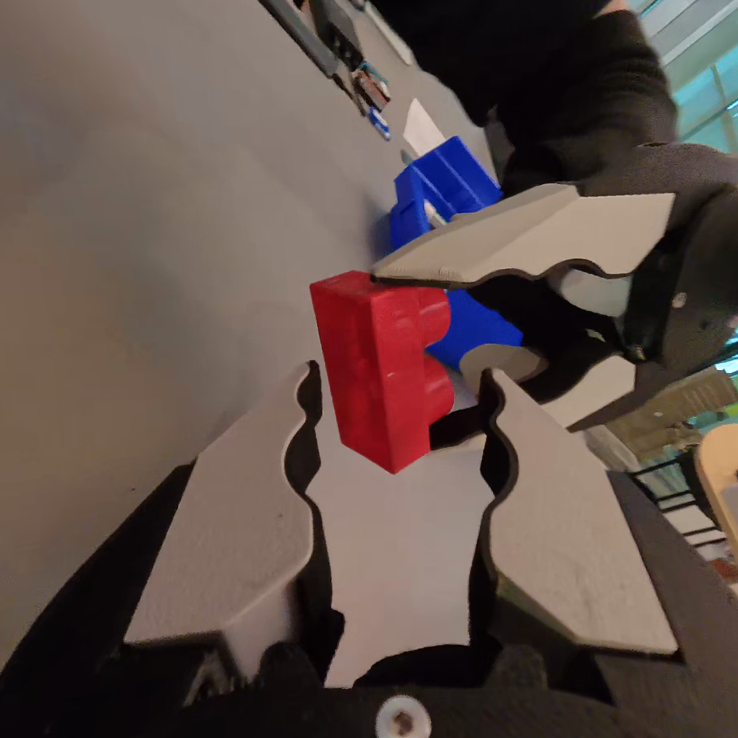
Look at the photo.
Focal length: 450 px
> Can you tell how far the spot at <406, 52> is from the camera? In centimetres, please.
109.3 cm.
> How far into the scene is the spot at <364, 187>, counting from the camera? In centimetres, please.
51.9 cm.
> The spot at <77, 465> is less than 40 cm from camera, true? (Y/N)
Y.
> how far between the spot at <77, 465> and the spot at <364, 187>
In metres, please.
0.426 m.
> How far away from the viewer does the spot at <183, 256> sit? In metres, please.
0.273 m.
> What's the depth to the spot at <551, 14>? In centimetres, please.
19.6 cm.
